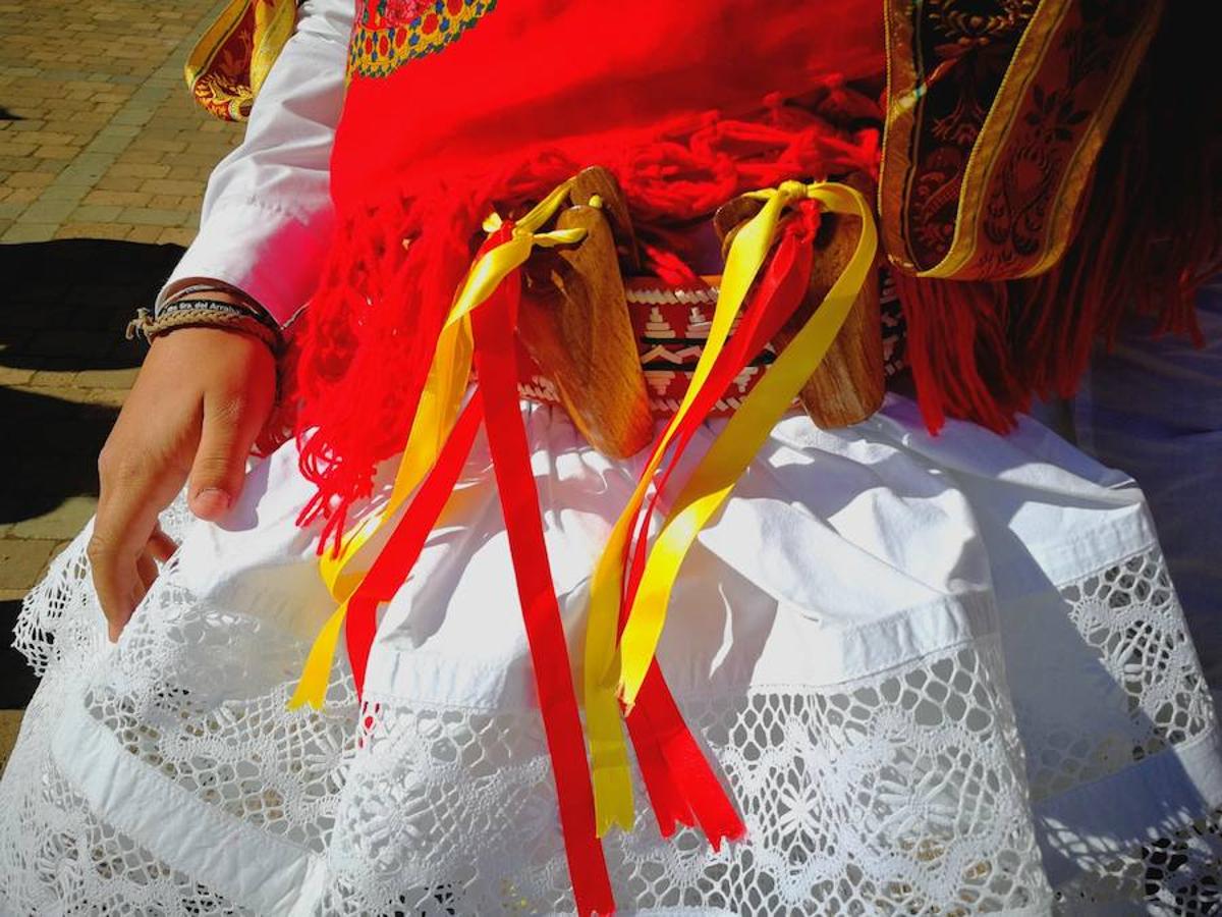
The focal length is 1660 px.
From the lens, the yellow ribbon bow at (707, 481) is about 0.732 m away.
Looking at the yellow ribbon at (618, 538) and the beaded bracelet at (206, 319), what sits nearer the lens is the yellow ribbon.
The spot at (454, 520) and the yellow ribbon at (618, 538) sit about 0.091 m from each other.
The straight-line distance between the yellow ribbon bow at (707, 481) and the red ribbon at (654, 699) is 0.098 m.
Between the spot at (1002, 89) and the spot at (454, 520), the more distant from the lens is the spot at (454, 520).
